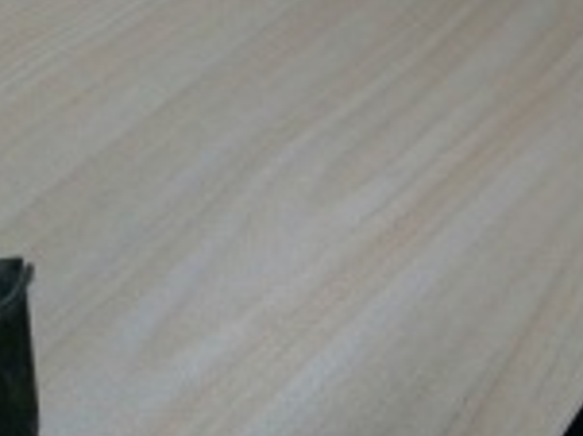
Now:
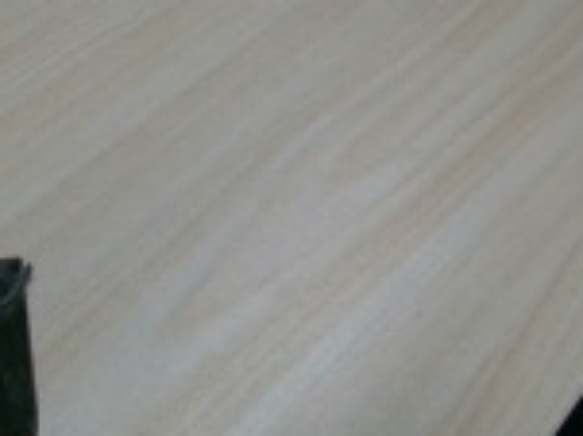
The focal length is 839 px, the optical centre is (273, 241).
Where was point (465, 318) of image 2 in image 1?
[450, 344]
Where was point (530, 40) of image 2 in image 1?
[515, 55]
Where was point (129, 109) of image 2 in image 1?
[103, 125]
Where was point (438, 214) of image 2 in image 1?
[422, 235]
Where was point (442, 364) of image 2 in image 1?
[427, 393]
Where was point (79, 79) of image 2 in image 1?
[51, 92]
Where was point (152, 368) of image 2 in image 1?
[127, 398]
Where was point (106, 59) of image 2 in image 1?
[80, 72]
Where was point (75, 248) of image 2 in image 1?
[46, 272]
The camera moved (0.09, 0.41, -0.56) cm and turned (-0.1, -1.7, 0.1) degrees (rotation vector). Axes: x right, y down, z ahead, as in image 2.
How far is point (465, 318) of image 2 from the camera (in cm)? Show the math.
Match in image 1: (450, 344)
Lens distortion: small
Without the rotation = (450, 344) rotated by (0.1, 1.7, -0.1) degrees = (476, 343)
Disparity in y = 343 - 318 = 25 px
Pixels from centre = 343 - 241 = 102 px
Depth = (focal length * move down - pixels from centre * move ahead) / disparity = (839 * 0.41 - 102 * (-0.56)) / 25 = (343.99 - (-57.12)) / 25 = 401.11 / 25 = 16.0 cm
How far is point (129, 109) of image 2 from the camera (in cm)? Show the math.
Match in image 1: (103, 125)
Lens distortion: small
Without the rotation = (103, 125) rotated by (0.1, 1.7, -0.1) degrees = (129, 124)
Disparity in y = 124 - 109 = 15 px
Pixels from centre = 124 - 241 = -117 px
Depth = (focal length * move down - pixels from centre * move ahead) / disparity = (839 * 0.41 - (-117) * (-0.56)) / 15 = (343.99 - 65.52) / 15 = 278.47 / 15 = 18.6 cm
